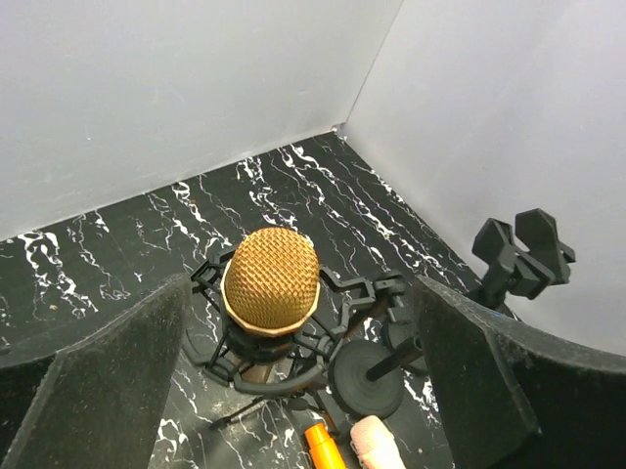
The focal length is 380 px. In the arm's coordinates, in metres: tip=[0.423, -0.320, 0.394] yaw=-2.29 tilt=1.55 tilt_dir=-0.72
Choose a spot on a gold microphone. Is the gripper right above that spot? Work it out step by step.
Gold microphone: at (270, 280)
Going straight down, the gripper lands at: (276, 325)
Offset right in the picture: about -0.008 m
Offset up in the picture: about 0.011 m
Picture right, in the arm's axes = (cos(yaw), sin(yaw)) = (cos(-2.29), sin(-2.29)) = (-0.659, -0.752)
Picture up, in the arm's axes = (-sin(yaw), cos(yaw)) = (0.752, -0.659)
Move = offset right * picture right + offset up * picture up = -0.008 * (-0.659, -0.752) + 0.011 * (0.752, -0.659) = (0.014, -0.001) m
Goal = tip + move = (0.423, -0.320) + (0.014, -0.001) = (0.437, -0.321) m
Length of the move = sqrt(0.014^2 + (-0.001)^2) = 0.014 m
Lined up (within 0.02 m)? 0.014 < 0.02, so yes
